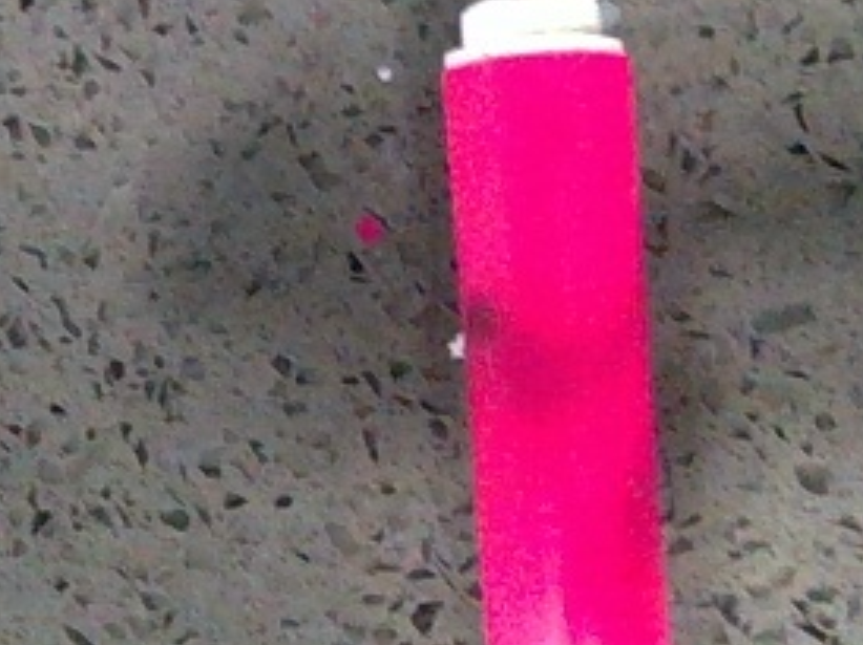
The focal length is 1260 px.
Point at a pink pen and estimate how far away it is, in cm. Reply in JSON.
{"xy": [543, 108], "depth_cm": 10.0}
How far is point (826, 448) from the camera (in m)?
0.106
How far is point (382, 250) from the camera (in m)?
0.116
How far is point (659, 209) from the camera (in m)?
0.109
